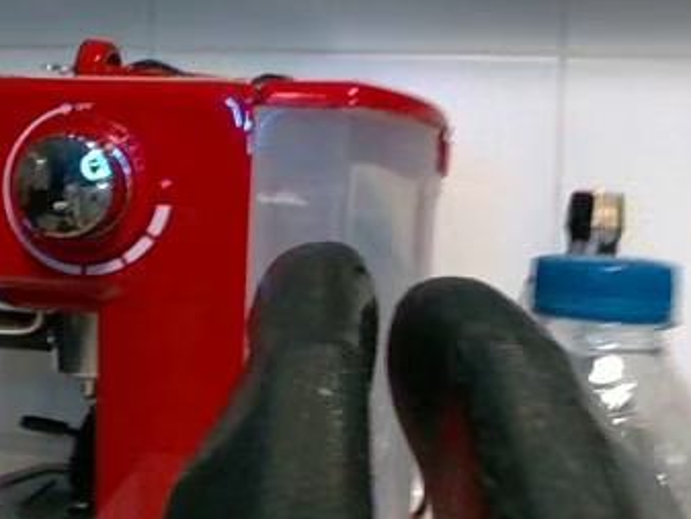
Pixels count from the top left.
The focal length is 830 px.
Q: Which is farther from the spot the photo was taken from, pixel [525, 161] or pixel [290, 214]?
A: Pixel [525, 161]
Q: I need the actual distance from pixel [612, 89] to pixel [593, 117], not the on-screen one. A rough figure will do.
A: Around 2 centimeters
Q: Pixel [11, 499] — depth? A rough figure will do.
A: Around 48 centimeters
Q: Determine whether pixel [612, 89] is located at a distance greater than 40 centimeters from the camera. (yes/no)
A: Yes
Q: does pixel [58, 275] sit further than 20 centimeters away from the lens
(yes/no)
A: Yes
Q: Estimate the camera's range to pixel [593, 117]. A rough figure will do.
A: Around 53 centimeters
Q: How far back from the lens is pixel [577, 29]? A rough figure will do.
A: Around 53 centimeters
